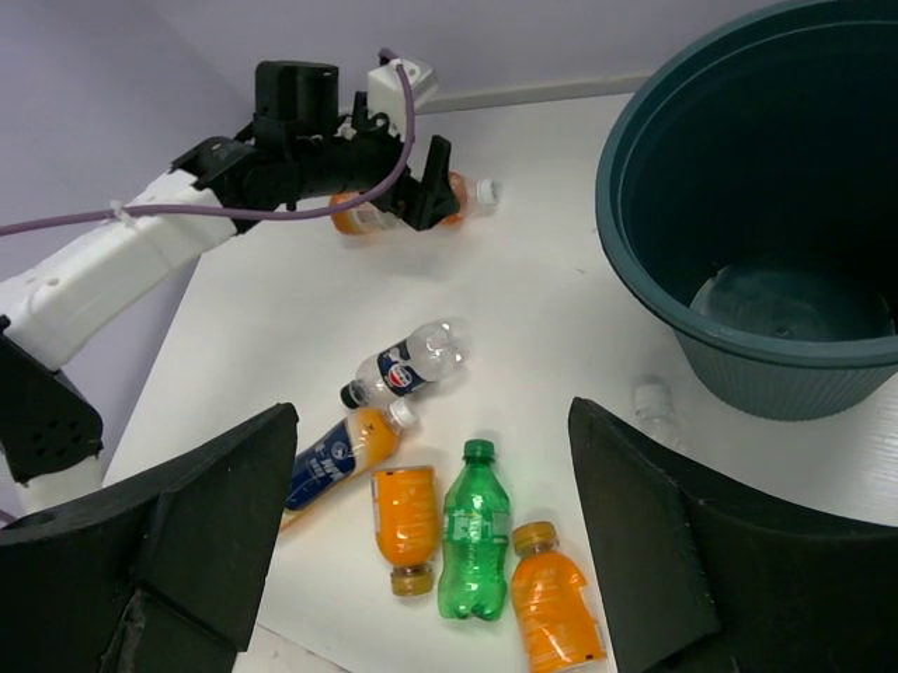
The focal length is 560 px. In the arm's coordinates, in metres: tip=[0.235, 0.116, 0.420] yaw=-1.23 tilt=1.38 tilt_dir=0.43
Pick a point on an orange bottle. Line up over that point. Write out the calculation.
Orange bottle: pixel (407, 515)
Going straight down, the gripper lands at: (650, 561)
Offset right in the picture ≈ -0.199 m
Offset up in the picture ≈ 0.045 m
Picture right, in the arm's axes = (cos(yaw), sin(yaw)) = (cos(-1.23), sin(-1.23)) = (0.334, -0.942)
Picture up, in the arm's axes = (-sin(yaw), cos(yaw)) = (0.942, 0.334)
Move = offset right * picture right + offset up * picture up = -0.199 * (0.334, -0.942) + 0.045 * (0.942, 0.334) = (-0.024, 0.202) m
New position = tip + move = (0.235, 0.116) + (-0.024, 0.202) = (0.211, 0.318) m
Length of the move = sqrt((-0.024)^2 + 0.202^2) = 0.203 m
Lined up already (within 0.02 m)? 0.203 >= 0.02, so no
